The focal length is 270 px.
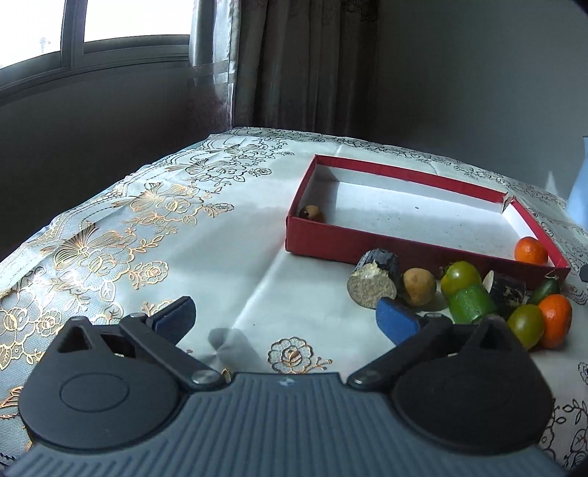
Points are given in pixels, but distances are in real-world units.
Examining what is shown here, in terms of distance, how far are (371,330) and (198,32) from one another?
83.4 cm

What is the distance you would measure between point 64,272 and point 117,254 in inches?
2.23

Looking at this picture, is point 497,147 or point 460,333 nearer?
point 460,333

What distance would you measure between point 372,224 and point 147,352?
0.812 feet

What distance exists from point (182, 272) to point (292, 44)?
2.638 ft

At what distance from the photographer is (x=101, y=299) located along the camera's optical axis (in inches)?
6.45

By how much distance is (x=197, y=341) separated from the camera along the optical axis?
148 mm

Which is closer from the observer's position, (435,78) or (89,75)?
(89,75)

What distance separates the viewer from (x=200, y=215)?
0.276m

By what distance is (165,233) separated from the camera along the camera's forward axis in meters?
0.244

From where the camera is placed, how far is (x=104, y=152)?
616 millimetres

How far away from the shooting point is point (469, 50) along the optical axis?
80.2cm

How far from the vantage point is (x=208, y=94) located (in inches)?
26.88

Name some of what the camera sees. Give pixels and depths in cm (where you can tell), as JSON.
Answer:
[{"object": "red box", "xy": [353, 244], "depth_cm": 20.7}, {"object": "brown potato-like fruit", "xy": [419, 286], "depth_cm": 17.1}, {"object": "green tomato", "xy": [461, 277], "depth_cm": 17.1}, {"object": "small brown fruit", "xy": [311, 213]}, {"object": "tangerine", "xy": [530, 250]}, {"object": "green cylinder", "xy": [472, 305], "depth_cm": 14.7}]

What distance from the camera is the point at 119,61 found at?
0.536m

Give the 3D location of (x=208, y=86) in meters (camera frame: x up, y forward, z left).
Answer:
(0.415, 0.672, 0.219)

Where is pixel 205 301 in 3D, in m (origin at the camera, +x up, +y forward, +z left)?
(-0.047, 0.177, 0.055)

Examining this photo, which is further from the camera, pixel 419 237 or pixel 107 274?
pixel 419 237
